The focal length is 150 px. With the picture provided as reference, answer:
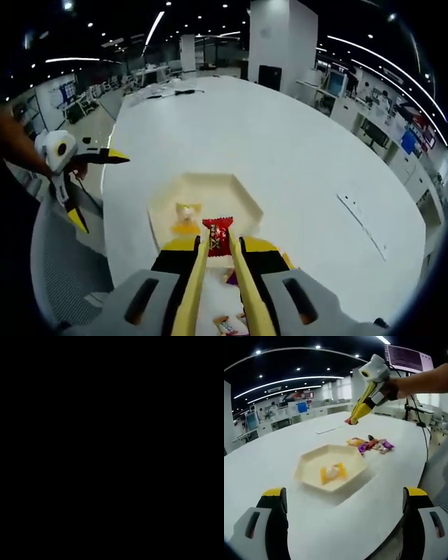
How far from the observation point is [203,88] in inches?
39.92

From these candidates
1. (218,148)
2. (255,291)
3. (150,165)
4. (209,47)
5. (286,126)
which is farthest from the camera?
(209,47)

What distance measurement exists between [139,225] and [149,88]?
1260mm

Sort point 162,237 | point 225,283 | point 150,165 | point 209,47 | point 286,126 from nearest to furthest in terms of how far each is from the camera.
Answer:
point 225,283 → point 162,237 → point 150,165 → point 286,126 → point 209,47

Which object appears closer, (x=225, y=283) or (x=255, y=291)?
(x=255, y=291)

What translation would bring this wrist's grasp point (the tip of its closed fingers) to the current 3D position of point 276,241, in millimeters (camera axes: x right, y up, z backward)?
(98, -82, -124)

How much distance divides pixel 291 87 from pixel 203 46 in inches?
171.56

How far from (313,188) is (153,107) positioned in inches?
34.51

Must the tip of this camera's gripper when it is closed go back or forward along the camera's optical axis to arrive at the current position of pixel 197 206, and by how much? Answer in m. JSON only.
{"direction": "forward", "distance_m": 0.162}

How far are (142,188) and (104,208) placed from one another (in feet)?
0.406

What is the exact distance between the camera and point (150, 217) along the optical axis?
0.836 ft

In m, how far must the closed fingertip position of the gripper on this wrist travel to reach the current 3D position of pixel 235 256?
0.051

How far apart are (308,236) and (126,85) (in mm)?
6432

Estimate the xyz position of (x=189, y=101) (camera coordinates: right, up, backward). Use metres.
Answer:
(-0.186, 0.414, -0.788)

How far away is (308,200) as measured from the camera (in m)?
0.317

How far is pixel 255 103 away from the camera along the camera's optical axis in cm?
76.9

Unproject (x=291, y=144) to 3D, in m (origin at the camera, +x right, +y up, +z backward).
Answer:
(0.253, 0.097, -0.483)

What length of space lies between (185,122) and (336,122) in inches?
85.01

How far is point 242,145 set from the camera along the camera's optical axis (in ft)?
1.539

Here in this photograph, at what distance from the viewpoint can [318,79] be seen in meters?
1.687

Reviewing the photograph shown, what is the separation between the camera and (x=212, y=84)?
1102mm

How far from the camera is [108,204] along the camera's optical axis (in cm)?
29.8

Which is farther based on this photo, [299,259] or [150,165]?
[150,165]

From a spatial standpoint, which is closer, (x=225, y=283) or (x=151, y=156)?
(x=225, y=283)

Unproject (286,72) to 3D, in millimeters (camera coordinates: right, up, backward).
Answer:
(1139, 1741, -1987)

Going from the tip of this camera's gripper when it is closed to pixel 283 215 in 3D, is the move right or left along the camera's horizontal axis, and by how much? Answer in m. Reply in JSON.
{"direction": "right", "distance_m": 0.124}

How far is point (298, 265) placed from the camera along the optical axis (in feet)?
0.694
